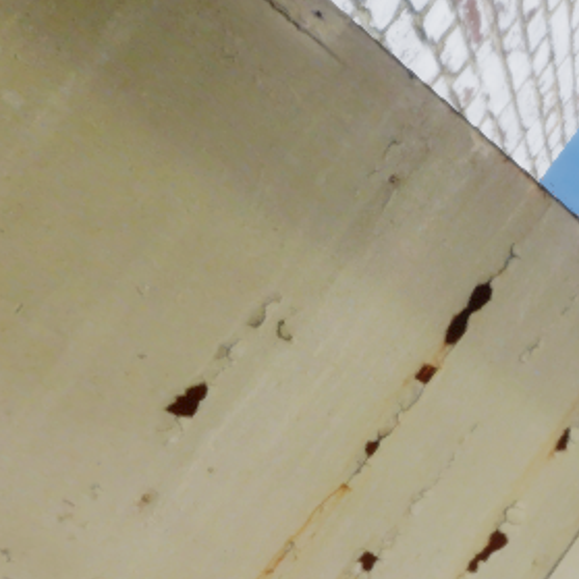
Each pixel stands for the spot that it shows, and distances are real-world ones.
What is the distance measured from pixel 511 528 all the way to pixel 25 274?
1.49m

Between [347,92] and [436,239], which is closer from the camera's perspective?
[347,92]

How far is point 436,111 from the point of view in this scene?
165cm

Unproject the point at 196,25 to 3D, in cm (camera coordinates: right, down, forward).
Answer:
(-21, -62, 154)

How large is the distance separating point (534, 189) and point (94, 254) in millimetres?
1136

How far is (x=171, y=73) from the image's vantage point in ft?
5.14

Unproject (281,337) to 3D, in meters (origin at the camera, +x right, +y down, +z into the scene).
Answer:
(-0.01, 0.11, 1.76)

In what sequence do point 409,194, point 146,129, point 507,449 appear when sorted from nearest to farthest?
point 146,129
point 409,194
point 507,449

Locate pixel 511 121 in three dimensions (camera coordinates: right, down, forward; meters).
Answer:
(1.88, -1.42, 5.26)

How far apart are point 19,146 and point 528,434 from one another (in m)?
1.53

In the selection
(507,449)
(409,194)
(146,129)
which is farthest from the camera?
(507,449)

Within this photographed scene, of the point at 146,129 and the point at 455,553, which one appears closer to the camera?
the point at 146,129

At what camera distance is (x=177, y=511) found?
1842 mm

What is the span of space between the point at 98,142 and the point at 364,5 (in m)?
1.91

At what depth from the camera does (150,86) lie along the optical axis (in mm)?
1570

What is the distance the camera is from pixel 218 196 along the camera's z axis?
5.41ft

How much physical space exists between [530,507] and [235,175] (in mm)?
1297

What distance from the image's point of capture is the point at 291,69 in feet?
5.21

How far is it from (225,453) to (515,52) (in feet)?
12.7

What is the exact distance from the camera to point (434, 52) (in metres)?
3.72

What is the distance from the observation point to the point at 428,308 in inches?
70.2

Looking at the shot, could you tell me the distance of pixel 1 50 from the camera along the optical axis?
152cm
